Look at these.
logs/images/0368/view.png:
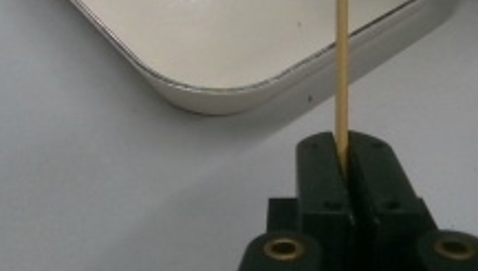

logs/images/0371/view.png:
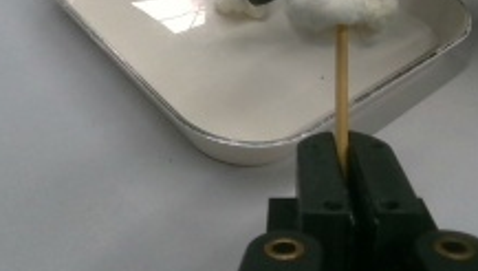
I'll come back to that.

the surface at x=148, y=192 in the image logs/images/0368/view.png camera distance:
14 centimeters
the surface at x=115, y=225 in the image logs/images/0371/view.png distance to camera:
15 centimeters
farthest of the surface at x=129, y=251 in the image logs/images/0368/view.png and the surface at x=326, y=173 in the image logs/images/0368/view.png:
The surface at x=129, y=251 in the image logs/images/0368/view.png
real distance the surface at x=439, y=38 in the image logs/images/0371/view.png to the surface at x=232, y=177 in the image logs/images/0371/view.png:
13 centimeters
